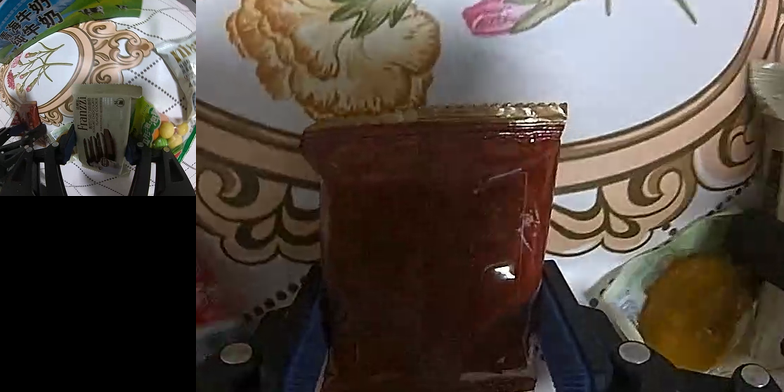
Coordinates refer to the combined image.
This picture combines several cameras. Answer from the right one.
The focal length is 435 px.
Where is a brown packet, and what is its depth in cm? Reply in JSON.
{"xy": [432, 256], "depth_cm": 9.6}
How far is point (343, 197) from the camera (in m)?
0.10
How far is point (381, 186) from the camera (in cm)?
9.5
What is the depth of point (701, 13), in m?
0.13
